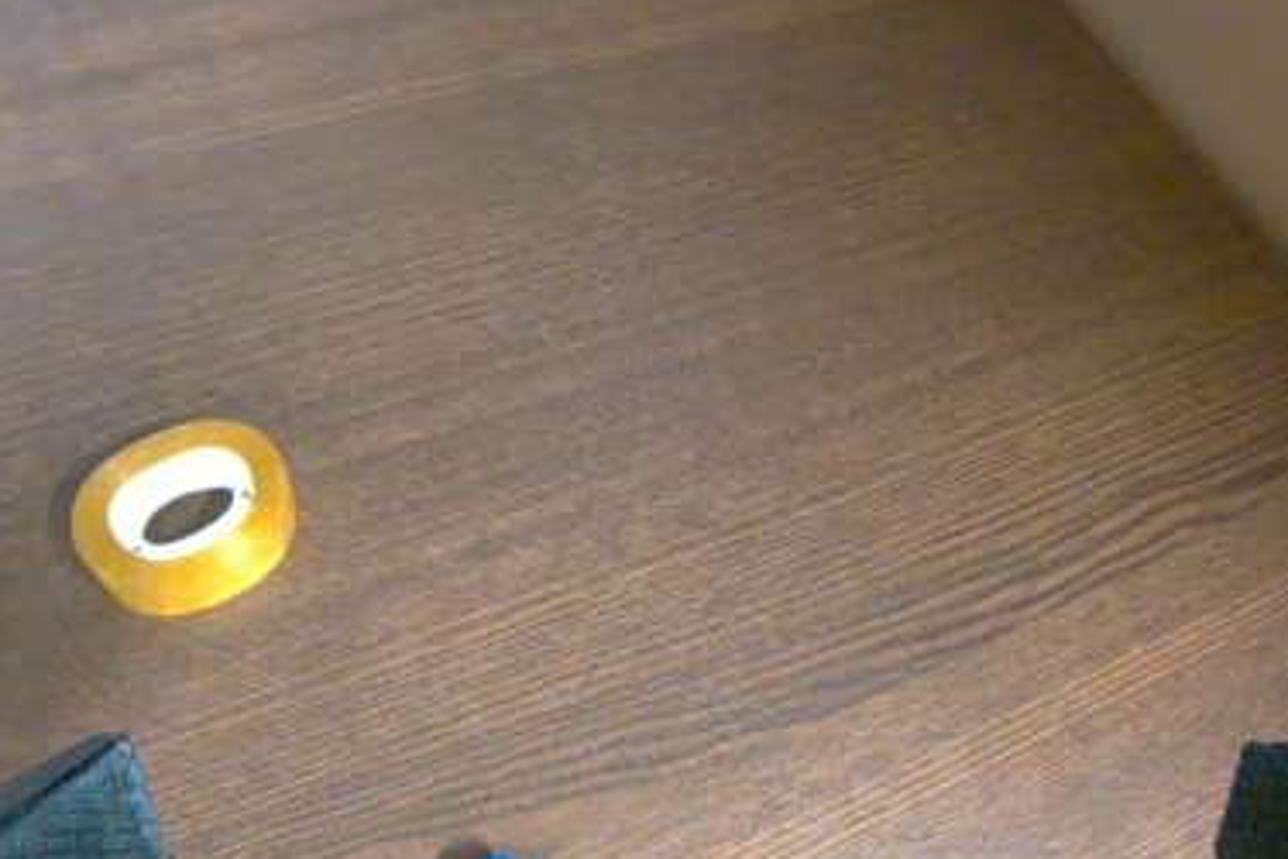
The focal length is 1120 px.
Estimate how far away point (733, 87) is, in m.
0.47
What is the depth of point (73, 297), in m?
0.37
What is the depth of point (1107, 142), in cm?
49.3
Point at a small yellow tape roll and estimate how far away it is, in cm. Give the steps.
Pixel: (176, 575)
Opposite edges: (151, 435), (218, 604)
Apparent size = √((218 − 151)² + (604 − 435)²) = 182 px
Physical size ≈ 5.4 cm
Distance = focal length × physical size ÷ apparent size = 1120 × 5.4 ÷ 182 = 33.2 cm
